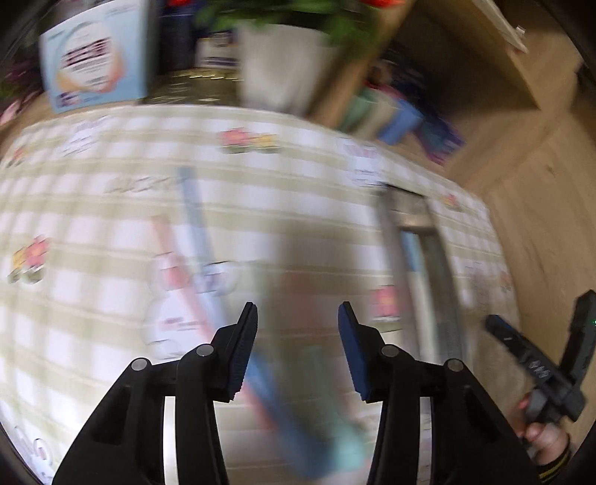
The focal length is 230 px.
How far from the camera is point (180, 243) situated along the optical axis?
7.76 inches

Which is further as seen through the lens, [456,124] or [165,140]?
[456,124]

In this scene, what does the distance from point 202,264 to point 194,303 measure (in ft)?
0.12

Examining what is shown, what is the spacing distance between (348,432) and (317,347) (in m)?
0.10

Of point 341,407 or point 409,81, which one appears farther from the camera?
point 409,81

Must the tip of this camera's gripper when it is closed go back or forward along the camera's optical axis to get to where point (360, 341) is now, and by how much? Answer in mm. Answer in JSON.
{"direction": "back", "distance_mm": 49}

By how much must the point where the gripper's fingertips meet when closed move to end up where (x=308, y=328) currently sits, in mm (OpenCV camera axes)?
(11, 39, 71)

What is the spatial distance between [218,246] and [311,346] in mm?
127

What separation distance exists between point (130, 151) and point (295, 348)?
0.30 meters

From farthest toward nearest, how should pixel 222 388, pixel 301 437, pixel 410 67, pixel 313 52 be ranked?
pixel 410 67
pixel 313 52
pixel 301 437
pixel 222 388

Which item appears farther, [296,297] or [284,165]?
[284,165]

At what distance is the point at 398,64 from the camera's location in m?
0.41

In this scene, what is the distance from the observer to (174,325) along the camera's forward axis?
0.16 m

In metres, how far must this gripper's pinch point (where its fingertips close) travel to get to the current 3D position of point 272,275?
0.09

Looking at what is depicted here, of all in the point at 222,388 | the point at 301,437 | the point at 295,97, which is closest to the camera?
the point at 222,388

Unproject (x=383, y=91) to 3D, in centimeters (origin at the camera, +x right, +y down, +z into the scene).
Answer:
(20.0, -35.6, 40.6)

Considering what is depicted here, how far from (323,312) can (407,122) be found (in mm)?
438

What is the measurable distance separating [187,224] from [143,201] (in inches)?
2.41

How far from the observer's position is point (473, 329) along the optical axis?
273mm

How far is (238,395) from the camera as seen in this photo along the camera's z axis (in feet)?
0.51

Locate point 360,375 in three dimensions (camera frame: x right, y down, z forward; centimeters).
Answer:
(2.3, 4.5, 7.0)

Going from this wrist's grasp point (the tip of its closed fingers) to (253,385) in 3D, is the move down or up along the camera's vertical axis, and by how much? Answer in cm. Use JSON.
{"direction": "down", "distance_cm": 7.8}

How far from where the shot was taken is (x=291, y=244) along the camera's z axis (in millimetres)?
235

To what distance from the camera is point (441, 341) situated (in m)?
0.24

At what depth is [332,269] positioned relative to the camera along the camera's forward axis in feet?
0.78

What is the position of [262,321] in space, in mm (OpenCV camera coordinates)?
(-30, 63, 191)

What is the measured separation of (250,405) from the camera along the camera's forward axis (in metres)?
0.15
